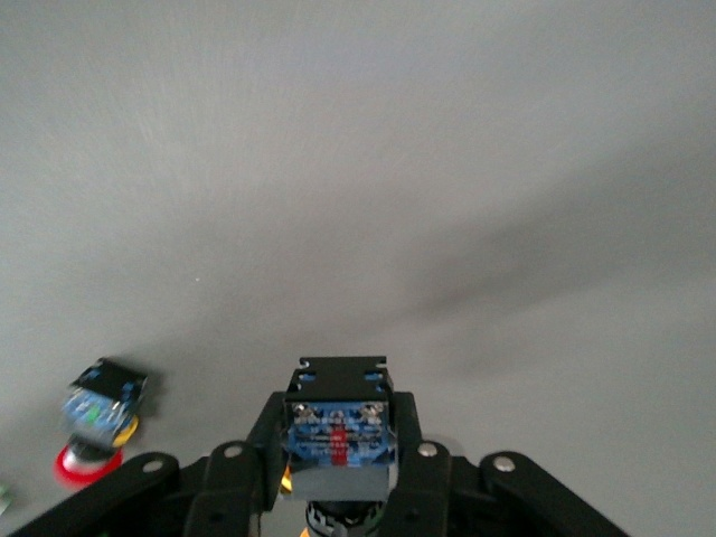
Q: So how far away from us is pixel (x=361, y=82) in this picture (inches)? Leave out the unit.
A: 7.8
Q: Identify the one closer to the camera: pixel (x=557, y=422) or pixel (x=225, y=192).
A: pixel (x=225, y=192)
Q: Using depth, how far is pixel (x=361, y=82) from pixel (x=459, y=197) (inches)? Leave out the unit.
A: 2.9
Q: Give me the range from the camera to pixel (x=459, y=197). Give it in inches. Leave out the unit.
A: 8.6
